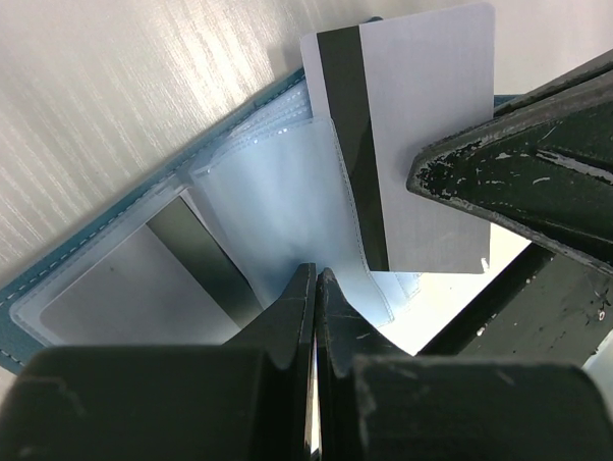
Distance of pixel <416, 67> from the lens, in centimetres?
11.0 centimetres.
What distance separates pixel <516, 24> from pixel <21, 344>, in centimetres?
22.9 centimetres.
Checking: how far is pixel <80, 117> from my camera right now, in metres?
0.107 metres.
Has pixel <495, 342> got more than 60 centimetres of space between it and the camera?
No.
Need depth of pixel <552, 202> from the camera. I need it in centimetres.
11.0 centimetres.
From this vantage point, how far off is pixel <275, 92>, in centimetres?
13.2 centimetres.
